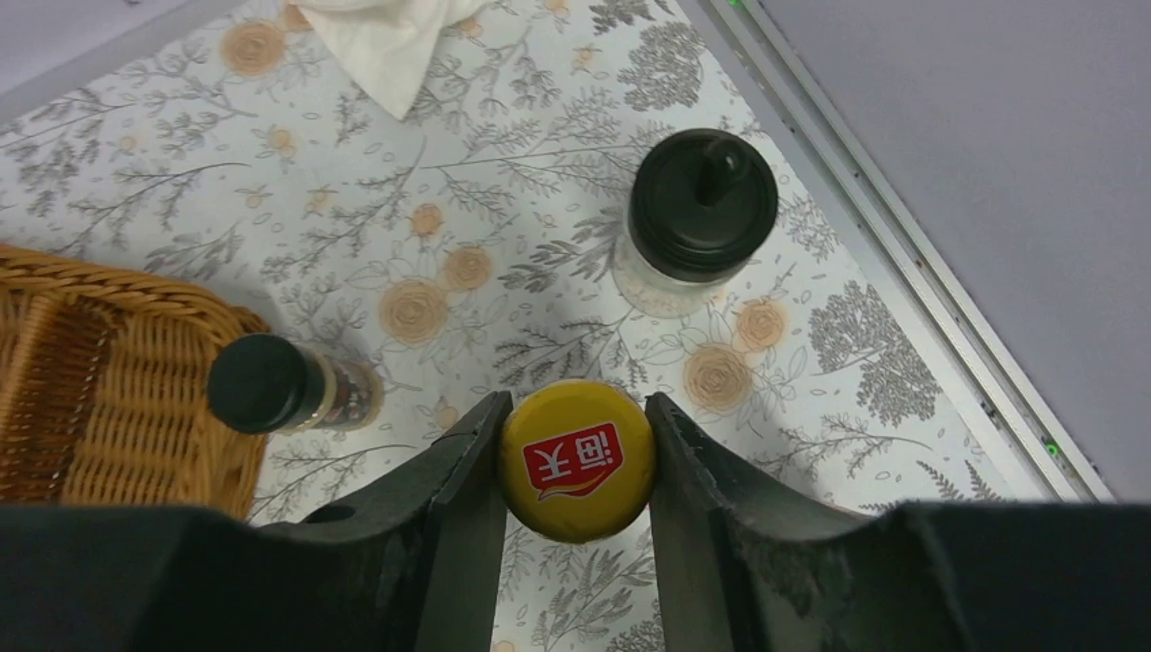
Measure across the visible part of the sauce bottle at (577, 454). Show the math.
True size ≈ 3.2 cm
Edges: (577, 381), (577, 544)
Apparent size = 544 − 381 = 163 px
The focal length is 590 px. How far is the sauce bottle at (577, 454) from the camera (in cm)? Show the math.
Depth = focal length × true size ÷ apparent size = 590 × 3.2 ÷ 163 = 11.6 cm
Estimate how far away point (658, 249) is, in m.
0.249
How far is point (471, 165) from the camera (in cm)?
36.1
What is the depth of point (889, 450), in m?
0.338
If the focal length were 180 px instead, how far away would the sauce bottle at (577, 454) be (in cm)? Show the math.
Depth = focal length × true size ÷ apparent size = 180 × 3.2 ÷ 163 = 3.5 cm
